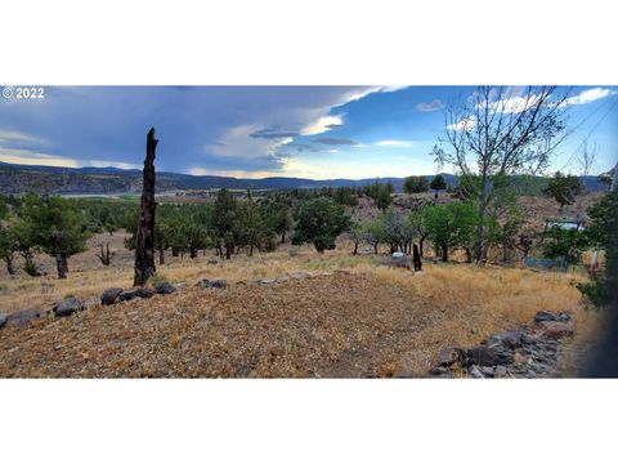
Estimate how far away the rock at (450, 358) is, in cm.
275.1
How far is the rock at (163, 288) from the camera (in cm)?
401.6
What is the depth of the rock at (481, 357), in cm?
265.6
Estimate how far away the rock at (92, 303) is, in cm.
365.8
